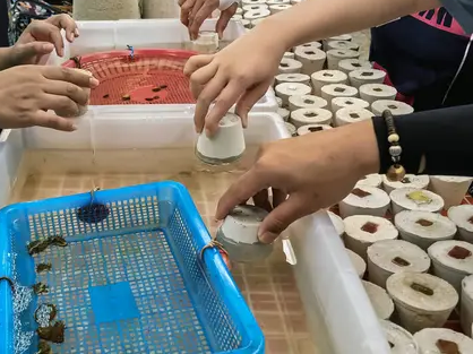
The z-distance from the camera to the beaded bracelet is 30.7 in.
The overall length of the beaded bracelet works out to 2.8 in.
